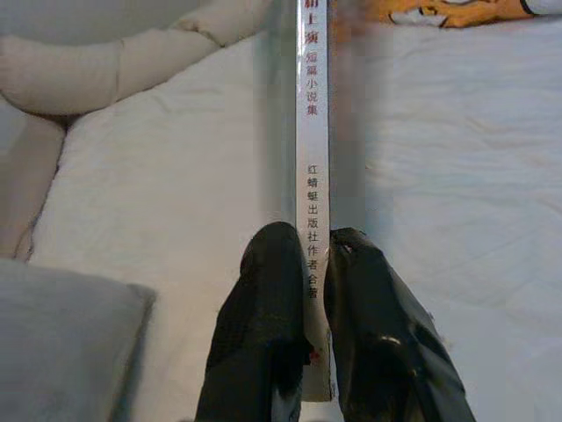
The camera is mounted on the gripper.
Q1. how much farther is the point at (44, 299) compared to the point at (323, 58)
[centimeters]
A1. 16.4

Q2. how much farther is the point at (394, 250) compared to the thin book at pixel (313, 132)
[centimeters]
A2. 21.4

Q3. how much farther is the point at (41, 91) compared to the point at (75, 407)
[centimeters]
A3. 61.4

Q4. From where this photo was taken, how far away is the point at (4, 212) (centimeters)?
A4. 51.0

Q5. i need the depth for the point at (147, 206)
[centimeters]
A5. 49.5

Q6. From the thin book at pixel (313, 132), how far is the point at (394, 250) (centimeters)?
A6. 23.7

